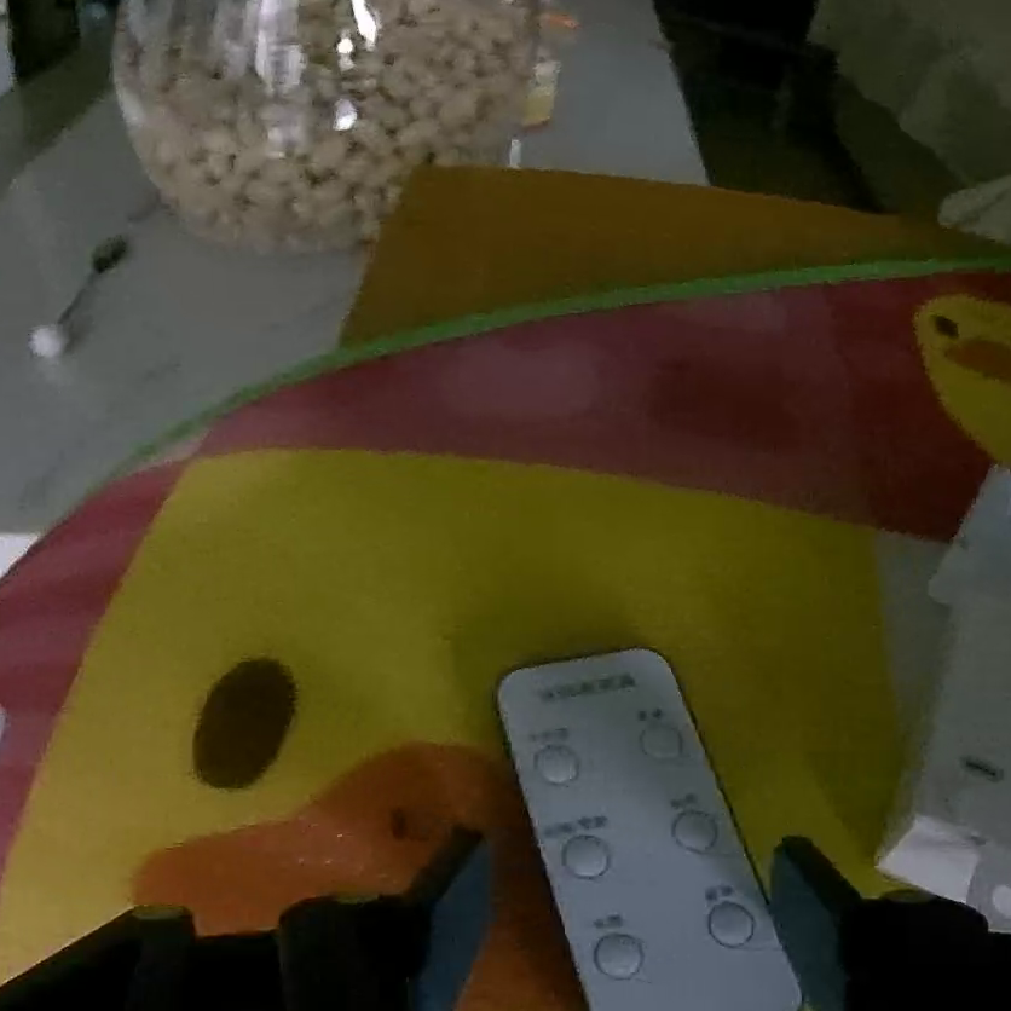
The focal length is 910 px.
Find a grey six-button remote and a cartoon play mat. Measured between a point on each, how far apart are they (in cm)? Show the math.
Grey six-button remote: pixel (646, 855), depth ≈ 16.4 cm
Cartoon play mat: pixel (338, 590), depth ≈ 20.0 cm
Offset in the image plane ≈ 8.6 cm
Depth offset = 20.0 - 16.4 = 3.6 cm
Total distance = sqrt(offset in the image plane^2 + depth offset^2) = sqrt(8.6^2 + 3.6^2) = 9.3 cm
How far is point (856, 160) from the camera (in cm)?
141.9
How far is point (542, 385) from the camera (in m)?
0.253
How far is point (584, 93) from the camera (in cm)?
73.1
